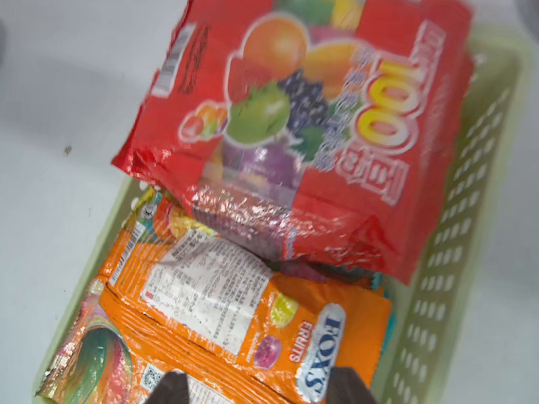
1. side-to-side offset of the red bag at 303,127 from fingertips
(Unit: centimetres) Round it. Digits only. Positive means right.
3
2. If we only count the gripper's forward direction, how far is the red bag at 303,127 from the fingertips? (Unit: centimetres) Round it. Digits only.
10
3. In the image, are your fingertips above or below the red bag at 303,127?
below
